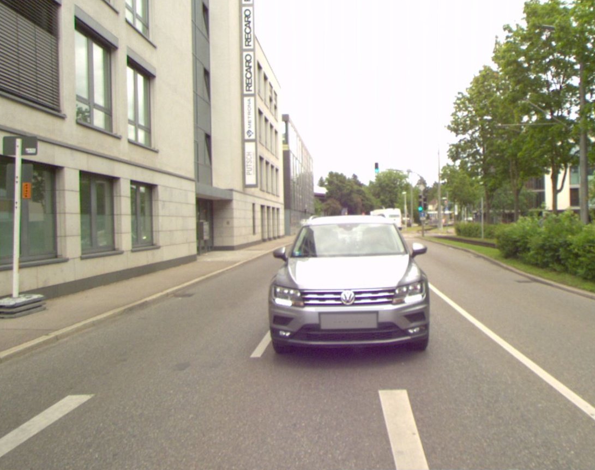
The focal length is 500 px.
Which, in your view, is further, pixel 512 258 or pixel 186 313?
pixel 512 258

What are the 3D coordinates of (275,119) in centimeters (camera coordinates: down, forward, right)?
(-988, 4270, -159)

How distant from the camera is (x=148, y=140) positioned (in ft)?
54.7

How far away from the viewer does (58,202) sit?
11.3 m

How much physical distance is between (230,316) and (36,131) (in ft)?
17.7

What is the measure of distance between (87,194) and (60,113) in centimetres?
220

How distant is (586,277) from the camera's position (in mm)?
10828

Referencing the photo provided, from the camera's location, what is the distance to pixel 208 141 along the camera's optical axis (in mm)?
27166

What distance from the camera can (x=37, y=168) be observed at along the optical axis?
409 inches

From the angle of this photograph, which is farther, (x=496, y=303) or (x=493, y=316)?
(x=496, y=303)

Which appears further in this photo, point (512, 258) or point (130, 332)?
point (512, 258)

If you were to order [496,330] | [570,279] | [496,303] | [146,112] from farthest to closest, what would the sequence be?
1. [146,112]
2. [570,279]
3. [496,303]
4. [496,330]

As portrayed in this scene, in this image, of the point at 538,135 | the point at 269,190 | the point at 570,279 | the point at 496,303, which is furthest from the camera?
the point at 269,190

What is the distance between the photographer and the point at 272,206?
4055cm

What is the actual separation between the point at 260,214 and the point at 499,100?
61.0ft

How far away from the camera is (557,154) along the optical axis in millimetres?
25736

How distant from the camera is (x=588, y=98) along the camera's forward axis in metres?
21.2

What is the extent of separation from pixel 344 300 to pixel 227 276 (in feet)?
38.3

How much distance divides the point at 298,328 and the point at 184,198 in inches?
576

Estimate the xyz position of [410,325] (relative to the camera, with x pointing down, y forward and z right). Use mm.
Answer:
(934, 5062, 1205)

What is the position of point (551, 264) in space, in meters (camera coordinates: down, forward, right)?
(0.82, 13.02, 7.04)

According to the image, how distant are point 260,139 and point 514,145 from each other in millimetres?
17129

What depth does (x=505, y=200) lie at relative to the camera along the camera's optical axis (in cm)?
5718
